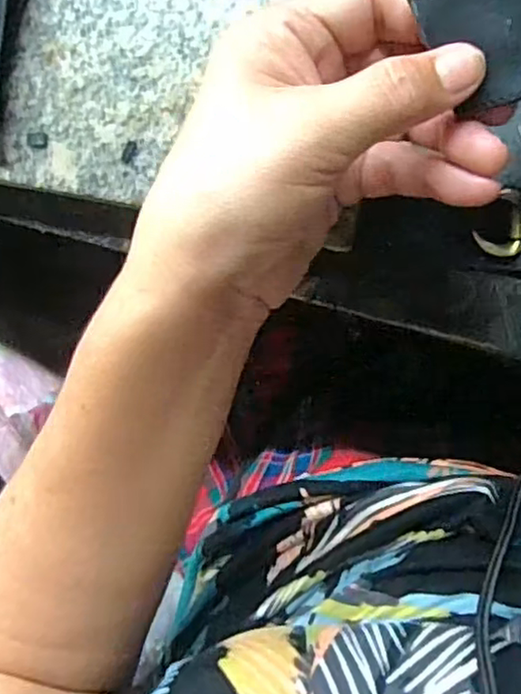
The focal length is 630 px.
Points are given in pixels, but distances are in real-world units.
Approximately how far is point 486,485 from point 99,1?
27.6 centimetres

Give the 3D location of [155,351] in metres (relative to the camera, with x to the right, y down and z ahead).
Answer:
(-0.033, 0.001, 0.200)

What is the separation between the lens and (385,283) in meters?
0.26

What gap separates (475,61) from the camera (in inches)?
6.91

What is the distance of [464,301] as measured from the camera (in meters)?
0.25

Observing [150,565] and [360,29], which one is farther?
[150,565]

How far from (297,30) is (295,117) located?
3.2cm

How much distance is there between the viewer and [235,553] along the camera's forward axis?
348 mm

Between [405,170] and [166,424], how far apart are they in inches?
4.68

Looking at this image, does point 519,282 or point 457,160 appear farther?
point 519,282

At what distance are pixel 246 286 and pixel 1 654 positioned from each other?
0.589 feet

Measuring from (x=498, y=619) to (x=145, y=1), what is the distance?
0.29 metres

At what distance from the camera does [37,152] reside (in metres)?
0.26

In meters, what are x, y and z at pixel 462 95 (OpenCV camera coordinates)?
(0.059, -0.073, 0.178)

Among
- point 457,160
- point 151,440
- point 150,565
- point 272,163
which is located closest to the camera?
point 272,163

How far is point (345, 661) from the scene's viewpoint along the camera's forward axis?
9.06 inches

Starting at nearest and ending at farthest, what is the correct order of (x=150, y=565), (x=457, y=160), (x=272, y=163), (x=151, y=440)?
1. (x=272, y=163)
2. (x=457, y=160)
3. (x=151, y=440)
4. (x=150, y=565)

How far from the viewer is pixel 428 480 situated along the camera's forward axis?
318 millimetres

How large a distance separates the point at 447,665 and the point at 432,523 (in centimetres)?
7.7

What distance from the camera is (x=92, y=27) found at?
0.840 feet

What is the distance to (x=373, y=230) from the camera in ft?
0.84

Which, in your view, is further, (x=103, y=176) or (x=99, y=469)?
(x=103, y=176)

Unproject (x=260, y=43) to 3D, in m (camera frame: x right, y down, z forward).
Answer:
(0.000, -0.089, 0.178)
